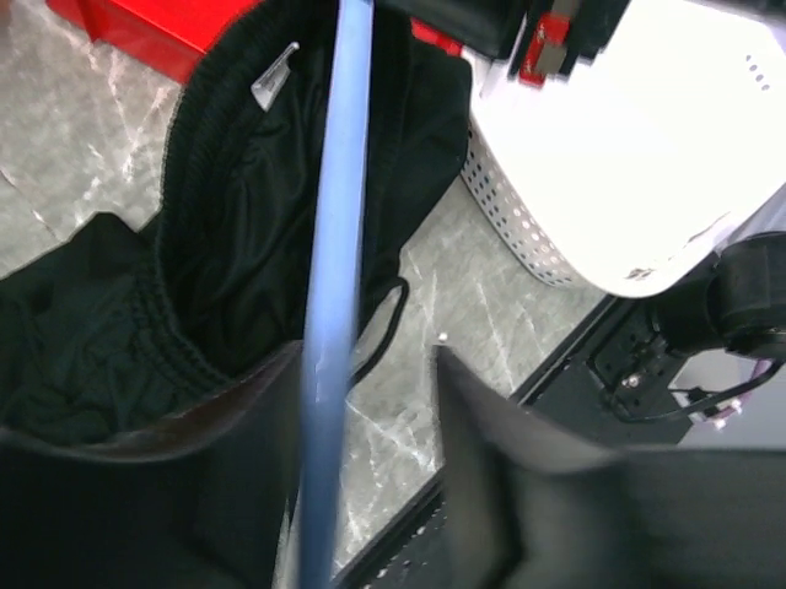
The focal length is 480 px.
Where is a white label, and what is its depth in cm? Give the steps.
Position in the image: (273, 81)
Edge pixels: (257, 102), (292, 42)
Apparent span = √((292 − 257)² + (102 − 42)²) = 69 px
Physical span ≈ 4.0 cm
Depth = focal length × physical span / apparent span = 480 × 4.0 / 69 = 27.8 cm
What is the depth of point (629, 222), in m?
0.420
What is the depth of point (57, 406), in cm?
27.0
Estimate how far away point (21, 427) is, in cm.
26.2
